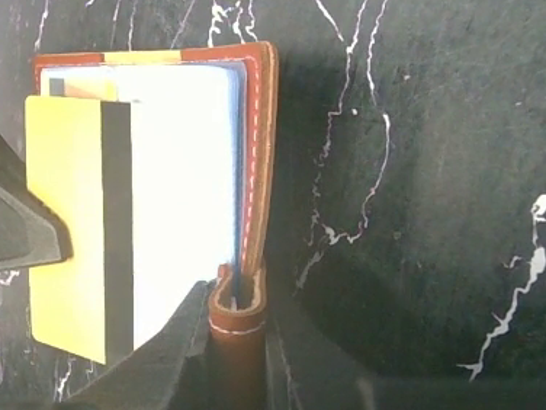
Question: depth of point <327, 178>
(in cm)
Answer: 14

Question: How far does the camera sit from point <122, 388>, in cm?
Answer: 8

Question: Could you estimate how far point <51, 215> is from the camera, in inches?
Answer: 8

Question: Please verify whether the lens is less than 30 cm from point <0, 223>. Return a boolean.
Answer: true

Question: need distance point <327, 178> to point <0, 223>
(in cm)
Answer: 12

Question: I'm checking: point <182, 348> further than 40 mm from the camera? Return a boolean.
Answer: true

